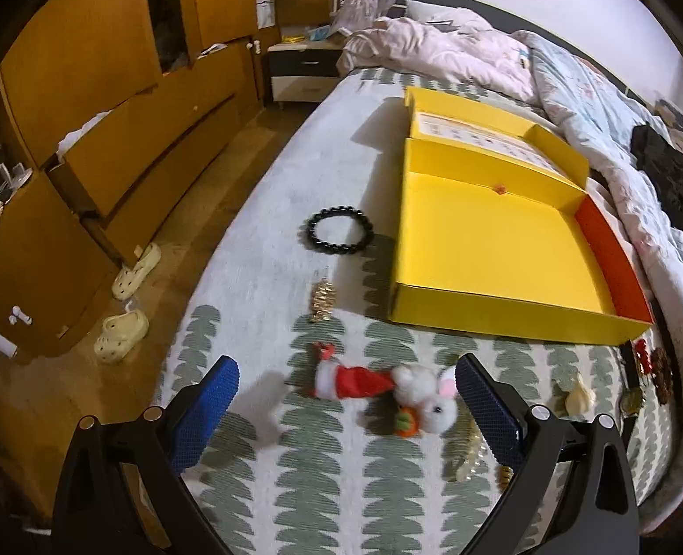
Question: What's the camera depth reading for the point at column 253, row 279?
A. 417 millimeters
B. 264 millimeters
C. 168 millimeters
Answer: B.

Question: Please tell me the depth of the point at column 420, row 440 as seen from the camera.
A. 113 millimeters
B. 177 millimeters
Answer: B.

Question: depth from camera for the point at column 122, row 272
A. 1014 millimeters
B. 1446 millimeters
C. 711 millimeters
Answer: C.

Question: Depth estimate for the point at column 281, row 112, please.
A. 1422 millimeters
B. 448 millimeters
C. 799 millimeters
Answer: A.

